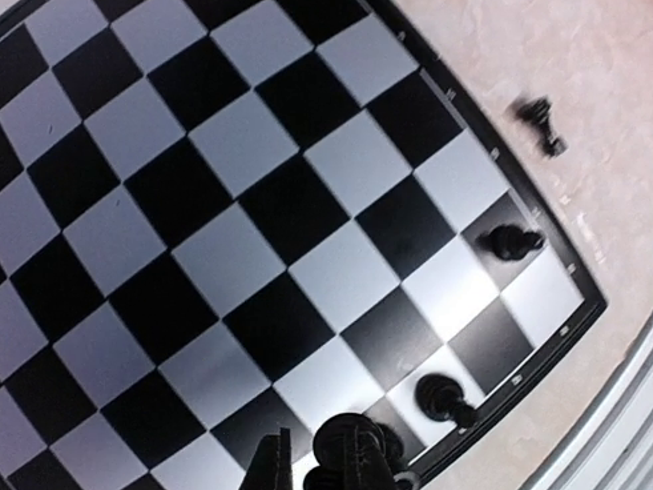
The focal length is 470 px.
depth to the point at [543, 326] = 0.19 metres
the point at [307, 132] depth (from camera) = 0.18 metres
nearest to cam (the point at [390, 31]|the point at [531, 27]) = The point at [390, 31]
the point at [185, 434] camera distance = 0.17 metres
